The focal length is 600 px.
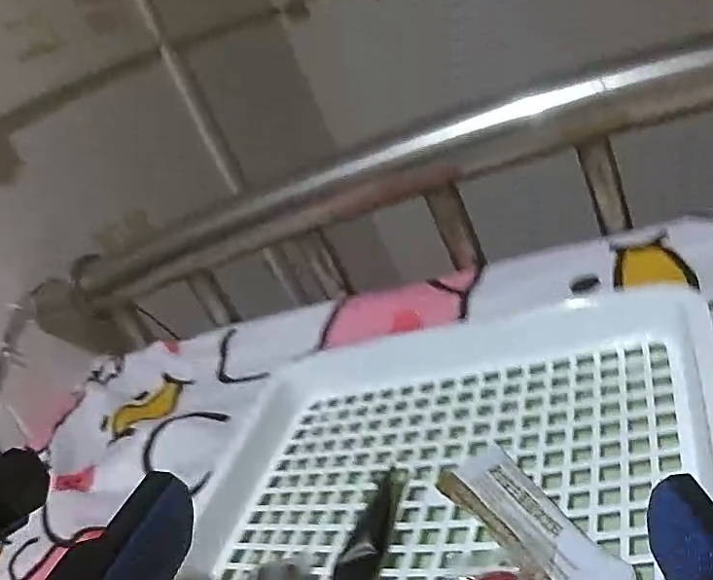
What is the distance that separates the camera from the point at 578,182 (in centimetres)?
145.6

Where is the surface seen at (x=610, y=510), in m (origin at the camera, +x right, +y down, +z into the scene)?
(0.118, 0.104, 0.250)

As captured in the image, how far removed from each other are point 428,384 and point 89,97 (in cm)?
77.5

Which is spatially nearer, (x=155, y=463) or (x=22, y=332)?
(x=155, y=463)

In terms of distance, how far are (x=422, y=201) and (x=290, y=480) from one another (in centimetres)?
135.2

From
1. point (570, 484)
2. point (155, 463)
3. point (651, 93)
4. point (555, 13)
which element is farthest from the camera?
point (555, 13)

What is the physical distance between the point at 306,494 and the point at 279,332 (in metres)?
0.239

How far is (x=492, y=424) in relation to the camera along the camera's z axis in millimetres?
343

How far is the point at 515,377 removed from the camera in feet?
1.242

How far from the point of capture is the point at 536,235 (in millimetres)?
1575

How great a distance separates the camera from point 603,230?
0.492m

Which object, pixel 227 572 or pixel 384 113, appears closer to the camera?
pixel 227 572

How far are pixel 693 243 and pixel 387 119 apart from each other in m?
1.257

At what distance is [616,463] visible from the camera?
272mm

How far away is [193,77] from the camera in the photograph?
1.134 meters

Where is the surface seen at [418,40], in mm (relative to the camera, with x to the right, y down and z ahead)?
(149, -642, 1439)

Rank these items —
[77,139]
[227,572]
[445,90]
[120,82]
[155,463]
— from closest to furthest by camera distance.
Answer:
[227,572] < [155,463] < [77,139] < [120,82] < [445,90]

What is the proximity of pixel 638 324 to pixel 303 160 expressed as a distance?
1.221m

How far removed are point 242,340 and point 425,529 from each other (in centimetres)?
35.1

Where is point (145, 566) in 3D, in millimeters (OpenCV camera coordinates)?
(-38, 48, 93)

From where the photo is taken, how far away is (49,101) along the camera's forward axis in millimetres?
795

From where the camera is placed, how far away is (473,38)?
1.394m
